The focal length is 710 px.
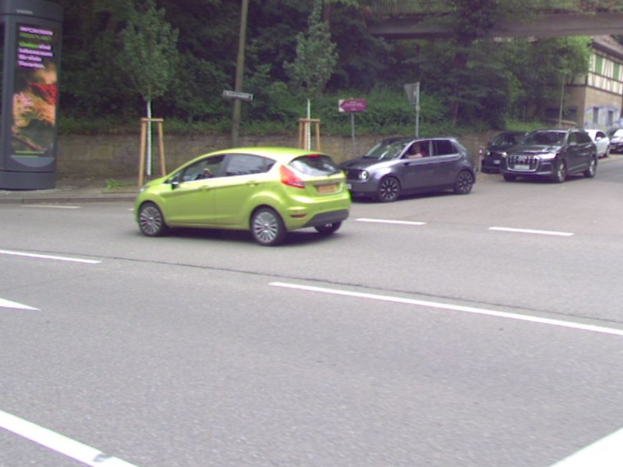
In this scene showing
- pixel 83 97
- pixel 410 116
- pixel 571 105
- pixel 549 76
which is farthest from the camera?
pixel 571 105

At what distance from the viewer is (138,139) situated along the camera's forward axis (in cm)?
2399

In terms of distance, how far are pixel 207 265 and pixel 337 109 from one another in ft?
55.6

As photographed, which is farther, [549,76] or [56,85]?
[549,76]

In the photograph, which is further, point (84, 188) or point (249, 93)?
point (249, 93)

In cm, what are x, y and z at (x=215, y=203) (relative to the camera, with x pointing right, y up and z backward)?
(-145, 47, -1144)

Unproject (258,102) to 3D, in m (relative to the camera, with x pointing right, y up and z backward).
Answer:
(-1.78, 4.41, -24.89)

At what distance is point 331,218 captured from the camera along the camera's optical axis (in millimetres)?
10305

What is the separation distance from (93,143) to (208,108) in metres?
3.80

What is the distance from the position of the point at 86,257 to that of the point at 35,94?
10.1 m

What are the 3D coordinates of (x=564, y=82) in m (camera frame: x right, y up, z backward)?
(14.81, 8.52, -39.42)

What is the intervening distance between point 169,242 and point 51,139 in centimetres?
932

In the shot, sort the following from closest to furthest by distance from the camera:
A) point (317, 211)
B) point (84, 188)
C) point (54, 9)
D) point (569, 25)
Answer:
1. point (317, 211)
2. point (54, 9)
3. point (84, 188)
4. point (569, 25)

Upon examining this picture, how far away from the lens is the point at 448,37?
3221 cm

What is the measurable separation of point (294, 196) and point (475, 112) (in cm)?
2497

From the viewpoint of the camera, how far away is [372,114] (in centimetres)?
2583

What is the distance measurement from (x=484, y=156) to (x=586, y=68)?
15.5m

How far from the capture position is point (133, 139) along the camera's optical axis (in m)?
24.0

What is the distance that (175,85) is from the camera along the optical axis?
23471mm

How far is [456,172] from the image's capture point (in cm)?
1763

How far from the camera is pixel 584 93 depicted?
4072 centimetres

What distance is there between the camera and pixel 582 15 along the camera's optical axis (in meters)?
23.6
